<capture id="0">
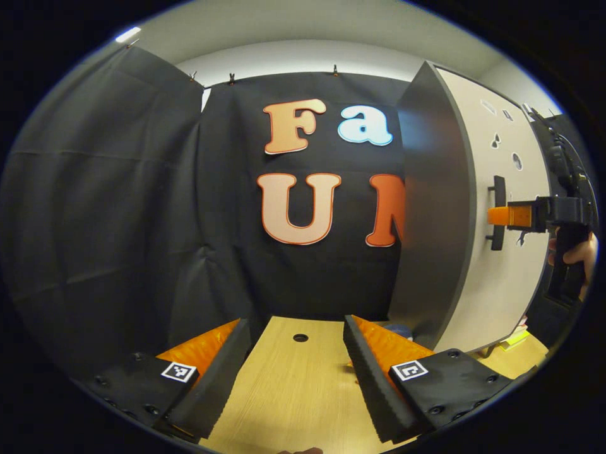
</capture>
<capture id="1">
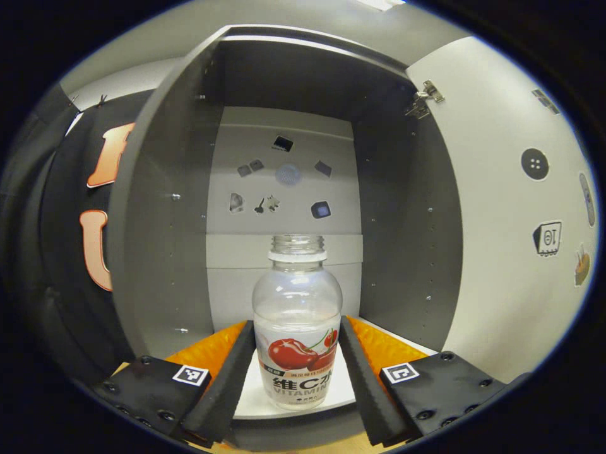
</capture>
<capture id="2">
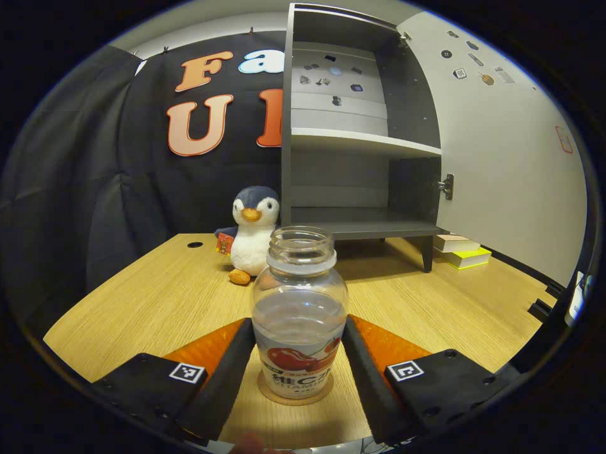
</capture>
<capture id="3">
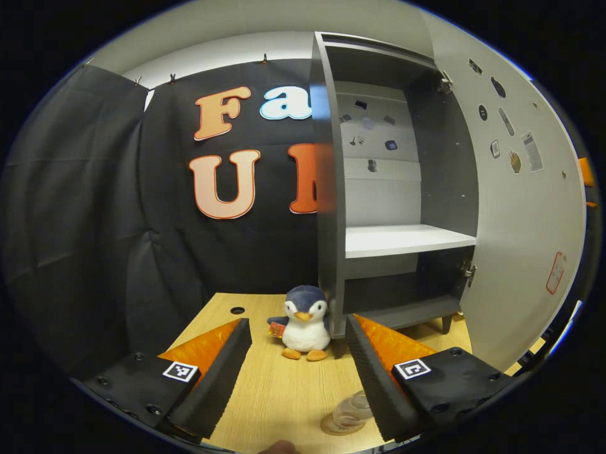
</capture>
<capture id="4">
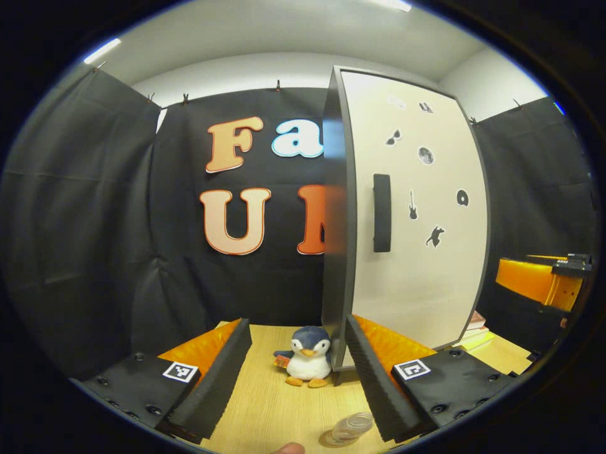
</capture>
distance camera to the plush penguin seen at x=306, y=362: 42 cm.
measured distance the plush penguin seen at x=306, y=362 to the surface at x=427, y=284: 37 cm.
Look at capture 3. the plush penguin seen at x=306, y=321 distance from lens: 43 cm.
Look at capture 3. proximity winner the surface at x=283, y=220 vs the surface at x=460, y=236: The surface at x=460, y=236.
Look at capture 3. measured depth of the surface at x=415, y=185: 62 cm.
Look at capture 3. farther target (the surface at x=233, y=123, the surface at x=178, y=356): The surface at x=233, y=123.
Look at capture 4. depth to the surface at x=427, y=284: 35 cm.
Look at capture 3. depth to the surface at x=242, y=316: 66 cm.
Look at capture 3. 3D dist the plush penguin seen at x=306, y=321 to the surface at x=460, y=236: 45 cm.
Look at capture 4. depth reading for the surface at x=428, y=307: 35 cm.
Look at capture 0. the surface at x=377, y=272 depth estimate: 76 cm.
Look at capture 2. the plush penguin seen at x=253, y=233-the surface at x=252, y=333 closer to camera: The surface at x=252, y=333.
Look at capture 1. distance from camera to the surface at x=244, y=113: 44 cm.
